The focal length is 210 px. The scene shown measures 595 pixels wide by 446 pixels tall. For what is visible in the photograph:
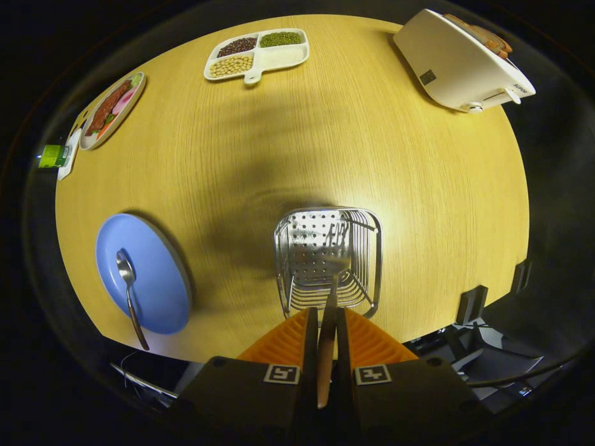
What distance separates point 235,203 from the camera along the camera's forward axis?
24.0cm

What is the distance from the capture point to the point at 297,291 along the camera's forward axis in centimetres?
23.8

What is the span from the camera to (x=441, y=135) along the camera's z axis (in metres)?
0.219

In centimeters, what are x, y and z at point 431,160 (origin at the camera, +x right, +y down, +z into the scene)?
(17.3, -10.0, 22.5)

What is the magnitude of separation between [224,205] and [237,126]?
0.113 metres

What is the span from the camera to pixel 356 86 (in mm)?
217

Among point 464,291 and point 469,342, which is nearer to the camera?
point 464,291

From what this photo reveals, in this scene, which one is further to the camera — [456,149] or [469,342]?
[469,342]

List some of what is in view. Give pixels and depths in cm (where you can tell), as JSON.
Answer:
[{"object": "fork", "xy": [327, 312]}, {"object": "spoon", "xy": [129, 292]}, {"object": "wire cutlery holder", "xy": [374, 248]}, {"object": "blue plate", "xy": [164, 292], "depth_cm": 24.8}]

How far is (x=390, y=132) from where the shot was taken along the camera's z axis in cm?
22.4

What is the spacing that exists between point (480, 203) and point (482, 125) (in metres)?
0.165

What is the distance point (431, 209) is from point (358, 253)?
0.122 metres

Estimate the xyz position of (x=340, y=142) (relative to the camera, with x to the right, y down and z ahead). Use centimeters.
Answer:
(4.7, -11.0, 22.8)

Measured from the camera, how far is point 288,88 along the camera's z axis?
0.220 m

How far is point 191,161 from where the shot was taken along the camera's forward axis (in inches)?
9.22

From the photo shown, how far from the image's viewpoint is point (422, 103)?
0.215 meters

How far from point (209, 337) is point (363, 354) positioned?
29.4 cm
